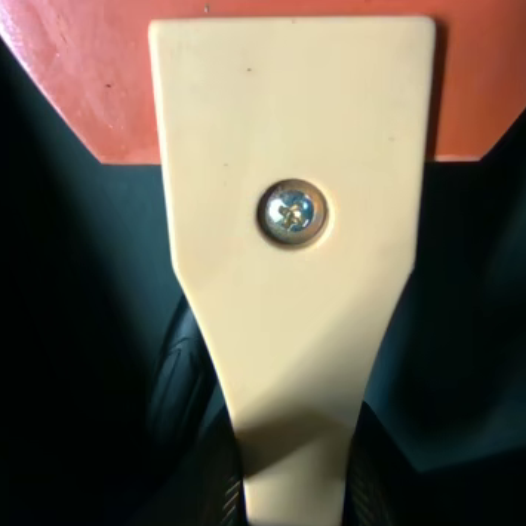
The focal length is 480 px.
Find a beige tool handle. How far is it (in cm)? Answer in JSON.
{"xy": [291, 95], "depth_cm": 5.4}
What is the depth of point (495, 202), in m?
0.135
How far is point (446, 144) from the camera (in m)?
0.060
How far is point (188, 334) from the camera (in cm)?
15.2
